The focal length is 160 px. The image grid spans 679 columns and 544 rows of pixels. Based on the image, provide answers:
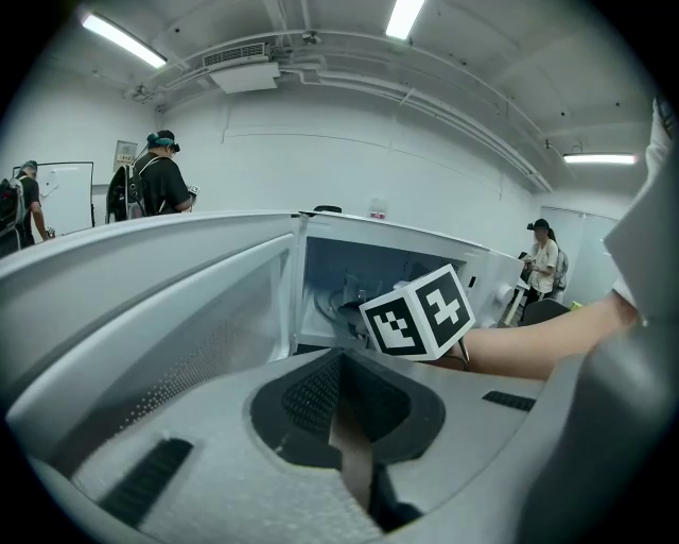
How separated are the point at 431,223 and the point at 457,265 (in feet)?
8.208

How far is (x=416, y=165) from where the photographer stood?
2035mm

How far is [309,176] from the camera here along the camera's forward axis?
2059 millimetres

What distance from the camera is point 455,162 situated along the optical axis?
6.585ft

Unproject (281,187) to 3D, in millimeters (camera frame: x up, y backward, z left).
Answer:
(1187, -2085, 840)

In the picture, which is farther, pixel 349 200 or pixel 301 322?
pixel 349 200

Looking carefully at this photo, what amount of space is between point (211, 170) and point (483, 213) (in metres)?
4.706

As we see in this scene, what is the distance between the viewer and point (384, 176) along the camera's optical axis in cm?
208.8

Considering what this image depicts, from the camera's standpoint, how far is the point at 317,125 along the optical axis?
182.3 cm

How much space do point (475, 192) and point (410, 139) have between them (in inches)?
58.58

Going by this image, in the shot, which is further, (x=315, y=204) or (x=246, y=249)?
(x=315, y=204)

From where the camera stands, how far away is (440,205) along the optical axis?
222.5 centimetres

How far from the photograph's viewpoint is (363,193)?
2159mm

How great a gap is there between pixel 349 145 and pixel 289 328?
2.536 meters

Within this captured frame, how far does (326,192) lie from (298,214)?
2211mm

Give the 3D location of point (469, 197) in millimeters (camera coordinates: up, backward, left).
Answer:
(1258, -2183, -2233)

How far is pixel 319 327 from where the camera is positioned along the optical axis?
0.307 meters

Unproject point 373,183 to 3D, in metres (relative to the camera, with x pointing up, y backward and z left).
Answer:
(1.246, -2.114, -0.487)

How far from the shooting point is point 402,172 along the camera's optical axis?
81.45 inches

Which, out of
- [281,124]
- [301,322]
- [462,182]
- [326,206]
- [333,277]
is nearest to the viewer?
[301,322]

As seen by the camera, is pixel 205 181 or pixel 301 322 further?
pixel 205 181

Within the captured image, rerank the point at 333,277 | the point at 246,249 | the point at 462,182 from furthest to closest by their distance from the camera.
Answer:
the point at 462,182 → the point at 333,277 → the point at 246,249

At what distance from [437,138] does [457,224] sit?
1465mm
